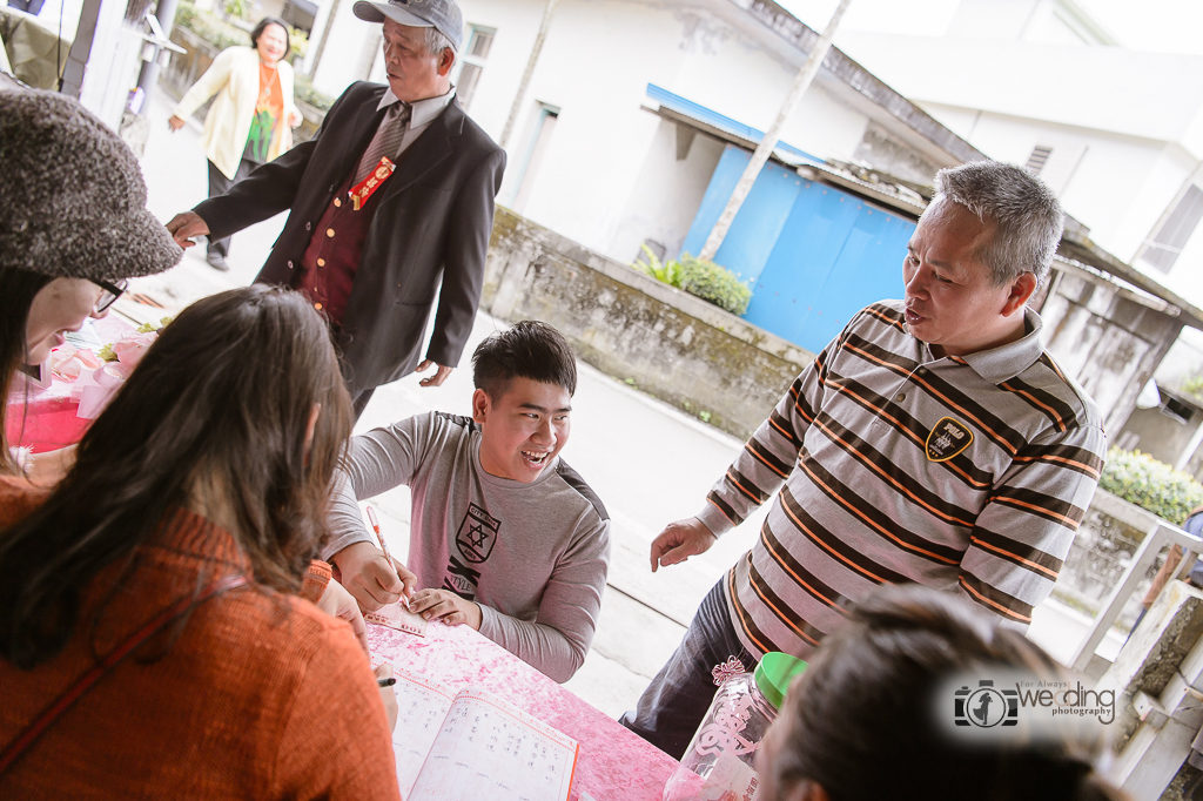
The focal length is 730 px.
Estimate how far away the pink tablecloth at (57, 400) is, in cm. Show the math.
Edges: (111, 311), (44, 452)
Actual span ≈ 34.6 cm
Span in the image = √((111 - 44)² + (452 - 311)²) = 156 px
Depth = focal length × actual span / span in the image = 730 × 34.6 / 156 = 161.9 cm
